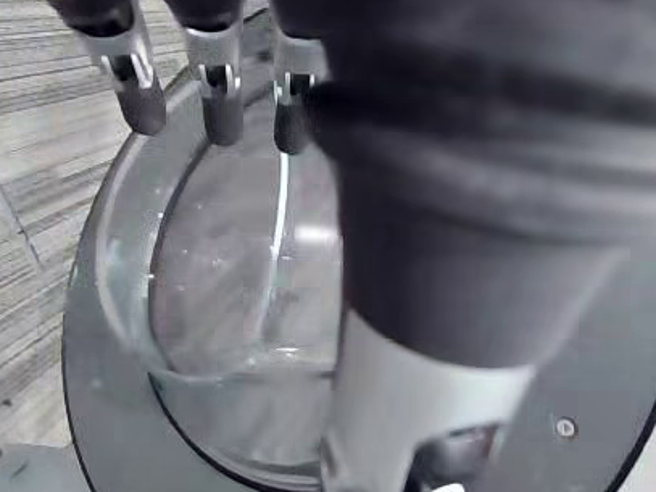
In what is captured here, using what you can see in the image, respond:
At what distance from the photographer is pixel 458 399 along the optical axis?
0.253 ft

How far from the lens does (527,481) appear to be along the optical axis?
0.207 metres

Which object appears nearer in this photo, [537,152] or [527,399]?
[537,152]

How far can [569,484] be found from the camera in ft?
0.676

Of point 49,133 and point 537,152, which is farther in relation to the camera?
point 49,133

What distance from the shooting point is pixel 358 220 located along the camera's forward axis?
0.064 m

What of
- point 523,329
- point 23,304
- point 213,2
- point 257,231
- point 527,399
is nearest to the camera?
point 523,329

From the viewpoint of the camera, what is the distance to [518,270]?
6.5cm

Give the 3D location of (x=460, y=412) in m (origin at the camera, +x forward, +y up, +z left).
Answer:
(0.079, -0.026, -0.020)

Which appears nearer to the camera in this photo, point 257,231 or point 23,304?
point 257,231

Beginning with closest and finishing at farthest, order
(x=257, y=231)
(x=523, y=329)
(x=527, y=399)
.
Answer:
1. (x=523, y=329)
2. (x=527, y=399)
3. (x=257, y=231)

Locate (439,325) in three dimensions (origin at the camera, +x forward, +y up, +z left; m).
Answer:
(0.069, -0.011, -0.015)

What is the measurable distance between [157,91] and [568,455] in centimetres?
21.0

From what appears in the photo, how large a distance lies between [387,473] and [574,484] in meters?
0.154

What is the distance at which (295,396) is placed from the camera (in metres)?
0.241

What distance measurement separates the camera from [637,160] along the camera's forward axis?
6.4 cm

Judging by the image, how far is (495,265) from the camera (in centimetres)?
6.4

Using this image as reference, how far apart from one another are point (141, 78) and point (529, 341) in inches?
5.37

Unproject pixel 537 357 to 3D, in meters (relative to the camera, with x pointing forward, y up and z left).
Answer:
(0.077, -0.017, -0.031)

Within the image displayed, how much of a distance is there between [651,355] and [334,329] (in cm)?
13.1

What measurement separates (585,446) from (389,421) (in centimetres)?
16.1

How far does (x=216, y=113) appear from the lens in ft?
0.605

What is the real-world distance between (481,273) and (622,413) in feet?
0.592
